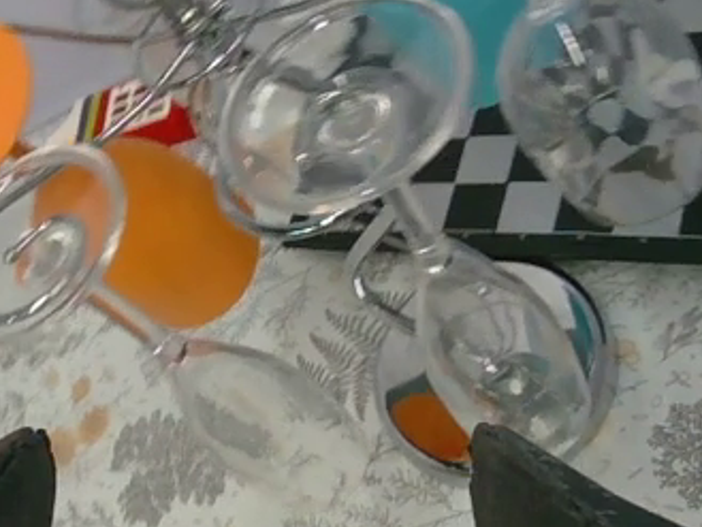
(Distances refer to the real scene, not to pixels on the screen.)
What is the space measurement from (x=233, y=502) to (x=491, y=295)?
34.3 cm

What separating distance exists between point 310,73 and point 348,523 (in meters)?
0.374

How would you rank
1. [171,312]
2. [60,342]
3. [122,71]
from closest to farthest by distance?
1. [171,312]
2. [60,342]
3. [122,71]

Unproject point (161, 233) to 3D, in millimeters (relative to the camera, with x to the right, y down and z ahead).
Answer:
(-86, -13, 410)

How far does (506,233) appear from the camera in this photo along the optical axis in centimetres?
58.4

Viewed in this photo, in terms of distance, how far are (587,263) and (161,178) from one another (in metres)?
0.279

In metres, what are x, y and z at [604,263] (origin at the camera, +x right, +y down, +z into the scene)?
(0.150, 0.001, 0.569)

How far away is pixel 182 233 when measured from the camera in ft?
1.375

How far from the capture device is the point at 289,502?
590mm

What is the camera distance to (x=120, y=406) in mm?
696

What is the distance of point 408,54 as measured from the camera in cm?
24.4

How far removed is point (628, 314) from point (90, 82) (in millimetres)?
583

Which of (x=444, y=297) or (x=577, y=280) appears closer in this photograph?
(x=444, y=297)

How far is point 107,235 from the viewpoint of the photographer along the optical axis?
26.1cm

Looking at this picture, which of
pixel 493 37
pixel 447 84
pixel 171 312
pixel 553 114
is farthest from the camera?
pixel 171 312

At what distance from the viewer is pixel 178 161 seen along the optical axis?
0.433m

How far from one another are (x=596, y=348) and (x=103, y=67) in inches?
22.49

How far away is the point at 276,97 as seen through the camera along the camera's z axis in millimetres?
257

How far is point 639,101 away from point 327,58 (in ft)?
0.464

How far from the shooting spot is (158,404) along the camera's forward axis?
0.680 metres

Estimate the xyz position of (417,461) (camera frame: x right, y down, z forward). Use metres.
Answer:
(0.039, 0.120, 0.556)

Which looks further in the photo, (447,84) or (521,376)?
(521,376)

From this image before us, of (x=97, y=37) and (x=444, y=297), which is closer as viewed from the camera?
(x=444, y=297)
